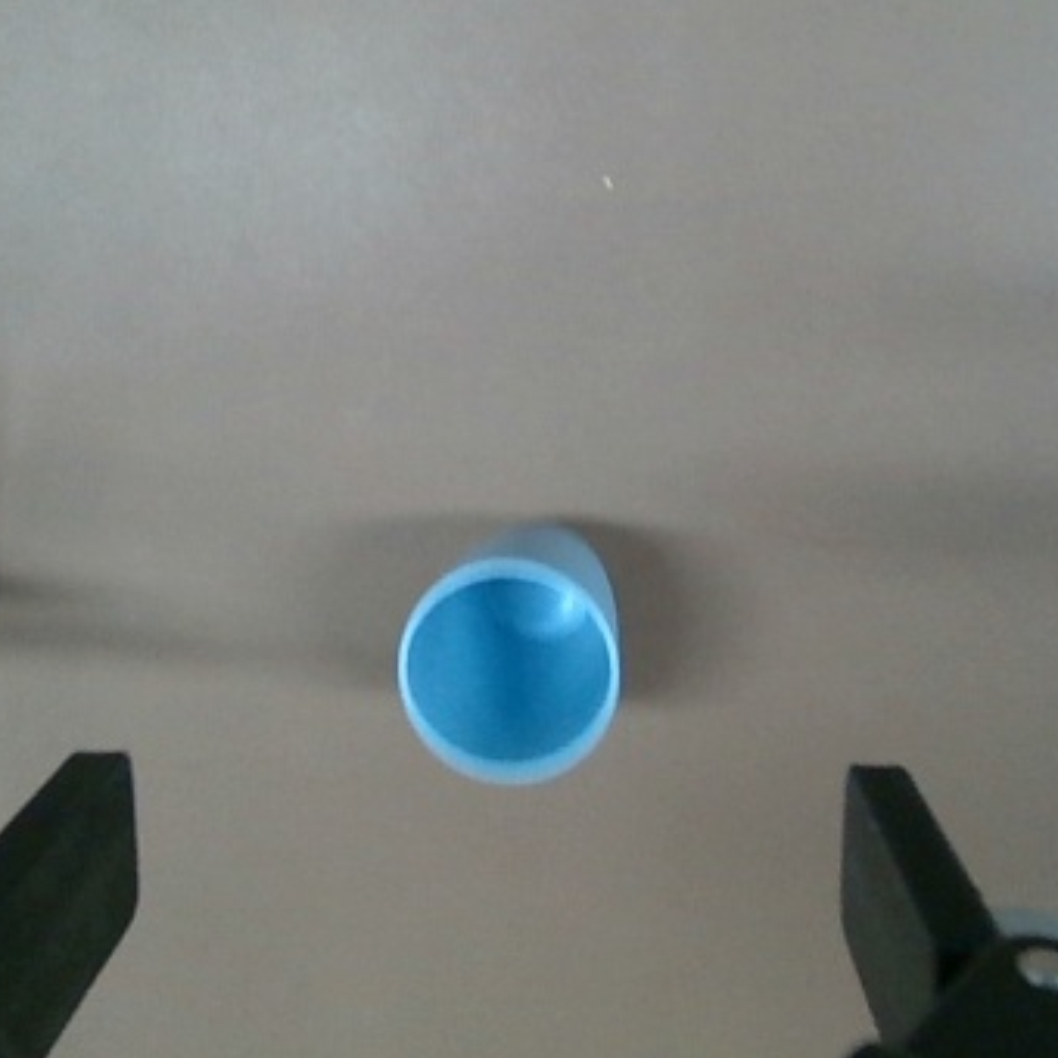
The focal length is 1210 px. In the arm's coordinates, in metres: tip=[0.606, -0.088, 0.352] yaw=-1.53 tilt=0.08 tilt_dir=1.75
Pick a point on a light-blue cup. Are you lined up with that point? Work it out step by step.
Light-blue cup: at (511, 642)
Going straight down, the gripper lands at: (612, 436)
Offset right in the picture ≈ -0.045 m
Offset up in the picture ≈ -0.088 m
Picture right, in the arm's axes = (cos(yaw), sin(yaw)) = (cos(-1.53), sin(-1.53)) = (0.041, -0.999)
Picture up, in the arm's axes = (-sin(yaw), cos(yaw)) = (0.999, 0.041)
Move = offset right × picture right + offset up × picture up = -0.045 × (0.041, -0.999) + (-0.088) × (0.999, 0.041) = (-0.090, 0.041) m
New position = tip + move = (0.606, -0.088) + (-0.090, 0.041) = (0.516, -0.047) m
Length of the move = √((-0.090)² + 0.041²) = 0.099 m
Lined up (within 0.02 m)? 0.099 ≥ 0.02, so no
